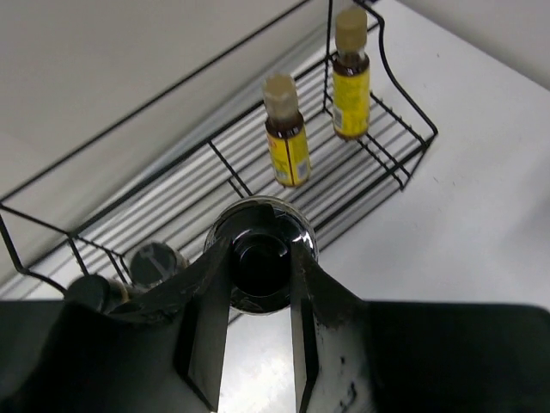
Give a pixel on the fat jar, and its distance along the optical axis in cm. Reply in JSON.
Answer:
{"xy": [262, 219], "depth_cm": 15.7}

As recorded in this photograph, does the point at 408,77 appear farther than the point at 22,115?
Yes

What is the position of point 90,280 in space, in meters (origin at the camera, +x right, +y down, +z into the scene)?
(-0.156, 0.060, 0.284)

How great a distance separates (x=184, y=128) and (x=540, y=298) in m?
0.624

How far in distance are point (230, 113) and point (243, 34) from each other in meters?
0.142

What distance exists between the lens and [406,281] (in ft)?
1.624

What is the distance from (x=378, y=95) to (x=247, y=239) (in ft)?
1.799

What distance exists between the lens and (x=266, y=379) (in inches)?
18.41

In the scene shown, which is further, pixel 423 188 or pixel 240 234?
pixel 423 188

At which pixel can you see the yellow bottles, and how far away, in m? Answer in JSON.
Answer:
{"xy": [288, 146], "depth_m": 0.328}

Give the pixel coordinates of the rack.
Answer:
(378, 142)

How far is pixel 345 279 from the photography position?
50.4cm

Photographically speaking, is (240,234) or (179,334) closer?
(179,334)

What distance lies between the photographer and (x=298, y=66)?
0.654 metres

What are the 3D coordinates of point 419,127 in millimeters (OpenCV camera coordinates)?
(249, -141, 578)

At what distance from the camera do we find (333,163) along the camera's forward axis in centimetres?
56.8

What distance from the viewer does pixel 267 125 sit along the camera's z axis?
1.047ft

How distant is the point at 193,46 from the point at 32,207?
0.339m

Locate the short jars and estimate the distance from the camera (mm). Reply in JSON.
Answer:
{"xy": [155, 258], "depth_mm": 283}

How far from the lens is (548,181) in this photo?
0.526 meters

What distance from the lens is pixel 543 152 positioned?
54.3cm
